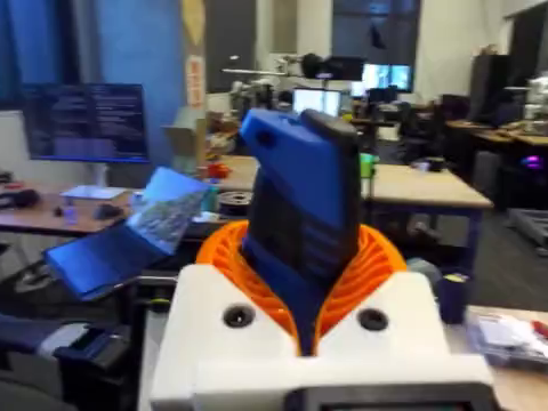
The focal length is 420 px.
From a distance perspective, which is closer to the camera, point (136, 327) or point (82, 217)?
point (136, 327)

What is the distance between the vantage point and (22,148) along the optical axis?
2.69 m

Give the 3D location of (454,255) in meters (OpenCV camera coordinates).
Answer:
(1.070, 0.294, 2.430)

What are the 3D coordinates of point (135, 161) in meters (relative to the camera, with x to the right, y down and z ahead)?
(-0.635, -0.203, 1.945)

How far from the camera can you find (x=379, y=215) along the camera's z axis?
2718mm

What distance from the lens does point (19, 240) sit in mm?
2661

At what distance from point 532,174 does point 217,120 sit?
3.29 m

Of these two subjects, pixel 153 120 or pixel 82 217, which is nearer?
pixel 82 217

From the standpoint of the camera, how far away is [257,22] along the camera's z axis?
20.593ft

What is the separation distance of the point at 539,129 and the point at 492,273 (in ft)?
6.87

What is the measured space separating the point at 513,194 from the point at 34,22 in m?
4.53

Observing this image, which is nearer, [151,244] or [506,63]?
[151,244]

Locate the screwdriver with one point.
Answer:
(305, 211)

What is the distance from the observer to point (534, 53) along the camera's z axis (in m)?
5.80

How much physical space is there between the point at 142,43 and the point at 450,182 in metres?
2.25

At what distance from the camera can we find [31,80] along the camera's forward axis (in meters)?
2.86

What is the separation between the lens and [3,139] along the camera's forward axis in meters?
2.56

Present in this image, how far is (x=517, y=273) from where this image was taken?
3148mm
